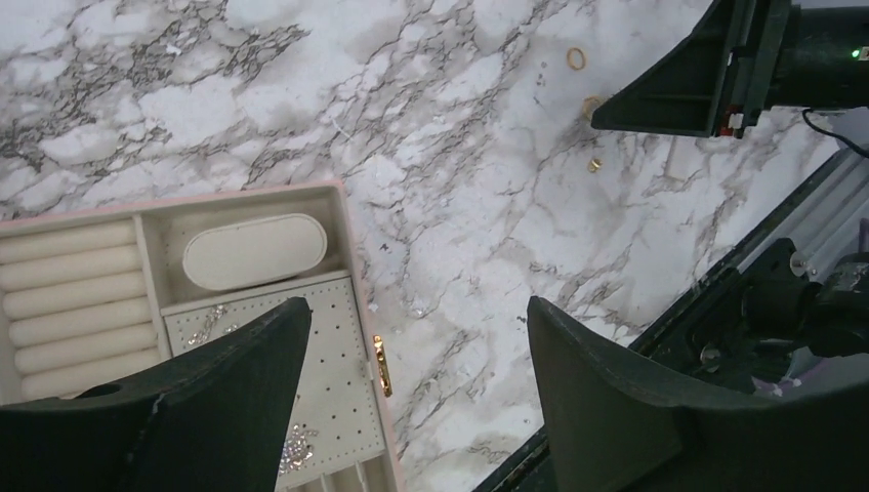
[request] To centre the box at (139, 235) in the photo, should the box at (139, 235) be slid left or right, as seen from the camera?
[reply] Right.
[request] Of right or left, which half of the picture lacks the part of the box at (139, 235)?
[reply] Right.
